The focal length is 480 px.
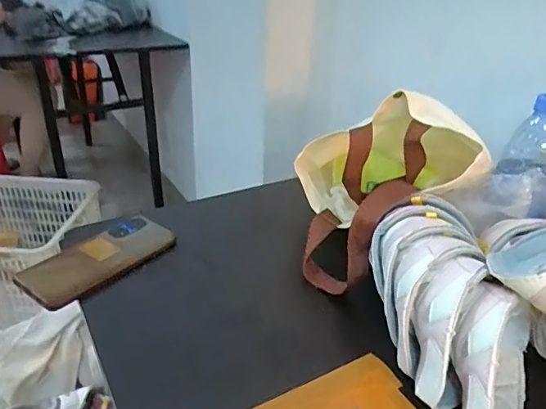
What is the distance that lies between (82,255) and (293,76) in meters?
0.778

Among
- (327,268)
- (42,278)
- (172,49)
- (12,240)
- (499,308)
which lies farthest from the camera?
(12,240)

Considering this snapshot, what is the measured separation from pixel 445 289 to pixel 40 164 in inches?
86.11

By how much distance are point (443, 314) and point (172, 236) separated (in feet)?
1.084

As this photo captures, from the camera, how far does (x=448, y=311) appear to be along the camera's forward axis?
14.65 inches

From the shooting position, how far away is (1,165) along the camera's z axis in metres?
2.314

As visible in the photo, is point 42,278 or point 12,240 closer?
point 42,278

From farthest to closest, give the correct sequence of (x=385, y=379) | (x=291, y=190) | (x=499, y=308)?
(x=291, y=190) → (x=385, y=379) → (x=499, y=308)

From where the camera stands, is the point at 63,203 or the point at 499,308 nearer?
the point at 499,308

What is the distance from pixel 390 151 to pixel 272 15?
0.438 metres

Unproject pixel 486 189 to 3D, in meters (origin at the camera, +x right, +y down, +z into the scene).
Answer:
(0.236, -0.017, 0.535)

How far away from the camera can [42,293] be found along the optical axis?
474 mm

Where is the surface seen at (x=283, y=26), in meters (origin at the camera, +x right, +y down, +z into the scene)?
(0.022, -0.372, 1.010)

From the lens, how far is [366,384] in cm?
41.6

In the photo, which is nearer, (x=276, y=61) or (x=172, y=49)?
(x=276, y=61)

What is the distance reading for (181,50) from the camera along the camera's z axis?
4.803 ft

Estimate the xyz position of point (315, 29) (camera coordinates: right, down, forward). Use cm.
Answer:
(9.4, -38.5, 106.5)

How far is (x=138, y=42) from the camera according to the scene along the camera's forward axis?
1.342 m

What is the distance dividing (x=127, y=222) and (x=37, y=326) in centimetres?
56.5

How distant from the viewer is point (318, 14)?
3.380ft

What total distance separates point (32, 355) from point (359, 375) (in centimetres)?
84.0

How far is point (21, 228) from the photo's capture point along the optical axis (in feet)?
5.330

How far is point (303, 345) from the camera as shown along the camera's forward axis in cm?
50.4
